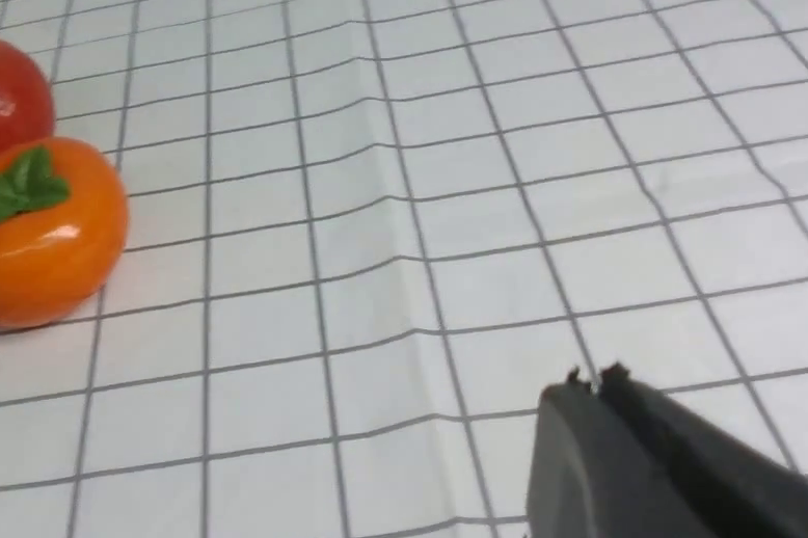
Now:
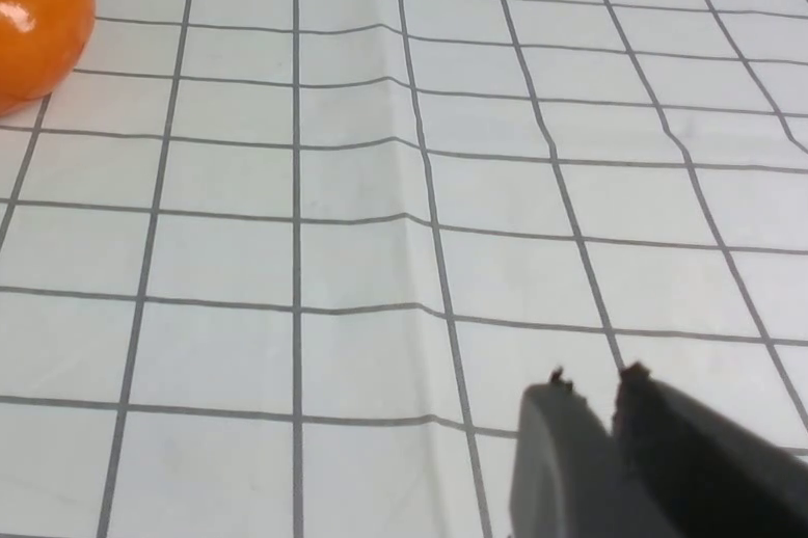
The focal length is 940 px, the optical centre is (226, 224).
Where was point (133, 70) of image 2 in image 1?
[170, 238]
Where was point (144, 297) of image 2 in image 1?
[208, 456]
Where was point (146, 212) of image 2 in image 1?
[199, 374]
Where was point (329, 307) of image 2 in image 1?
[362, 431]
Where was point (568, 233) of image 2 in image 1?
[561, 313]
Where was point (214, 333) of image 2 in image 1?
[269, 478]
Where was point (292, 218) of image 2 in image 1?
[321, 352]
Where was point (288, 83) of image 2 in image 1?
[302, 219]
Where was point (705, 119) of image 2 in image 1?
[678, 168]
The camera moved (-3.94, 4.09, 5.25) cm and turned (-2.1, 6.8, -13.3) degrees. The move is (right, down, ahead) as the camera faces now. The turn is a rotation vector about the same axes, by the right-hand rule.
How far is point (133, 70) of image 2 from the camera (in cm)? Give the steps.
Same point in image 1: (170, 238)
Lens distortion: small
With the camera's turn undone = (170, 238) rotated by (2.1, -6.8, 13.3) degrees = (60, 177)
Parallax in y = 177 - 70 = 107 px
Pixels from centre = 177 - 224 = -47 px
Depth = (focal length * move down - pixels from centre * move ahead) / parallax = (940 * 4.09 - (-47) * 5.25) / 107 = (3844.6 - (-246.75)) / 107 = 4091.35 / 107 = 38.2 cm
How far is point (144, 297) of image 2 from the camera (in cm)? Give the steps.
Same point in image 1: (208, 456)
Lens distortion: small
With the camera's turn undone = (208, 456) rotated by (2.1, -6.8, 13.3) degrees = (48, 399)
Parallax in y = 399 - 297 = 102 px
Pixels from centre = 399 - 224 = 175 px
Depth = (focal length * move down - pixels from centre * move ahead) / parallax = (940 * 4.09 - 175 * 5.25) / 102 = (3844.6 - 918.75) / 102 = 2925.85 / 102 = 28.7 cm
